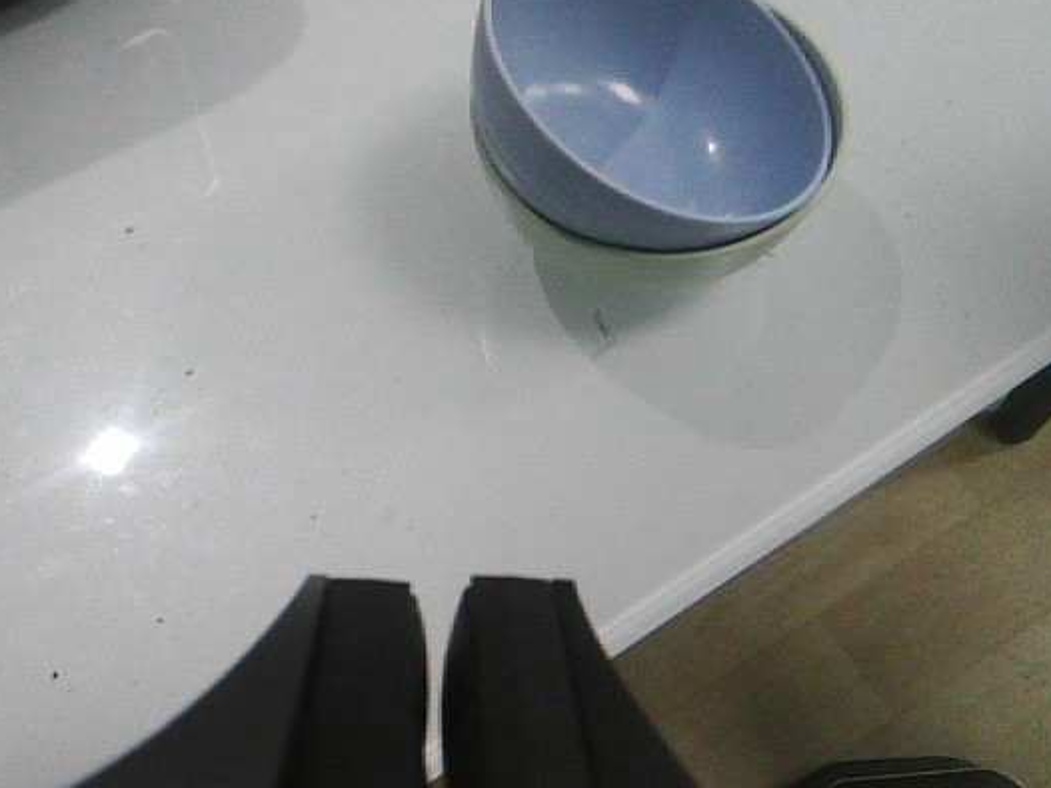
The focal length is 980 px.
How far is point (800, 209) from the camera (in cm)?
33.0
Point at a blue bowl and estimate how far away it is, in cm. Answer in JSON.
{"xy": [658, 119], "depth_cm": 40.0}
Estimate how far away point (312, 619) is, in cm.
10.3
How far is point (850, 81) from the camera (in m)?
0.431
